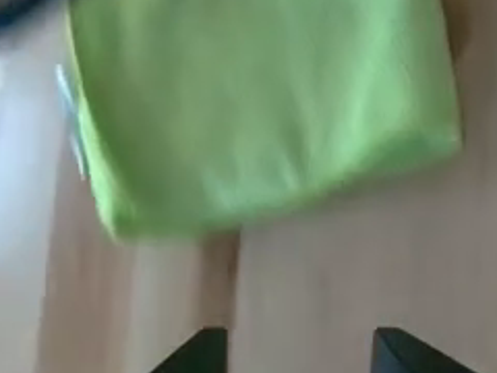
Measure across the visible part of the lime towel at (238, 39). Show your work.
Actual size ≈ 12.1 cm
Edges: (72, 66), (440, 8)
Apparent size = √((440 − 72)² + (66 − 8)²) = 373 px
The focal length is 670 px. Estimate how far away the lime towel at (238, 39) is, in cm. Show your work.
Depth = focal length × actual size / apparent size = 670 × 12.1 / 373 = 21.7 cm
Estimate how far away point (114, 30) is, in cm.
22.7
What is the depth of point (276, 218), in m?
0.23
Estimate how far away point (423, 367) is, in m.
0.09
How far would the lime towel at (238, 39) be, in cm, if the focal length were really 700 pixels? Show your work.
Depth = focal length × actual size / apparent size = 700 × 12.1 / 373 = 22.7 cm
